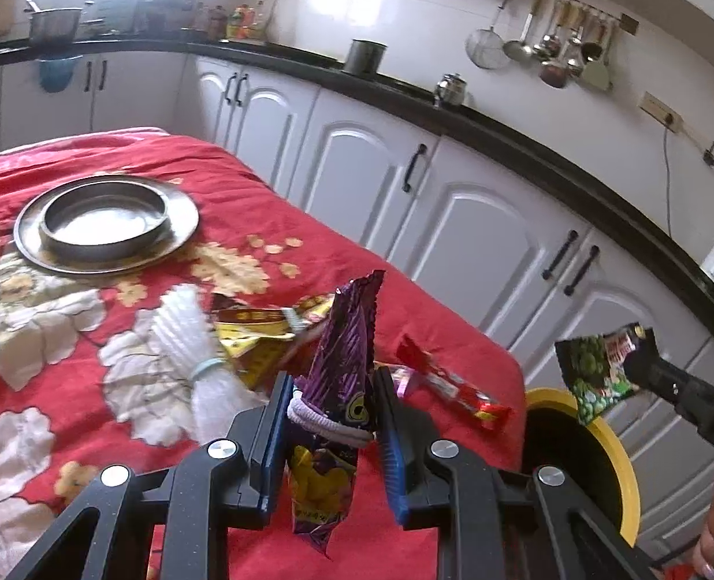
Q: What is the direct line distance between point x=519, y=80 and point x=414, y=328? I need it in cm.
A: Approx. 122 centimetres.
Q: What depth does the camera see point x=519, y=80 at? I need it in cm.
A: Approx. 105 centimetres.
Q: Looking at this photo, is point x=297, y=33 or point x=125, y=376 farther from where the picture was taken?
A: Point x=297, y=33.
Q: Does point x=300, y=148 lie farther from the camera than point x=414, y=328? (yes/no)
A: Yes.
Q: Could you estimate how far point x=151, y=401 is from the camera? I need it in cm.
A: Approx. 18 centimetres.
Q: For the log: distance between point x=300, y=148 and point x=151, y=401? I need it in cm.
A: Approx. 98 centimetres.
Q: So how far away from us is point x=268, y=505 in this picture? I need it in cm.
A: Approx. 6 centimetres.
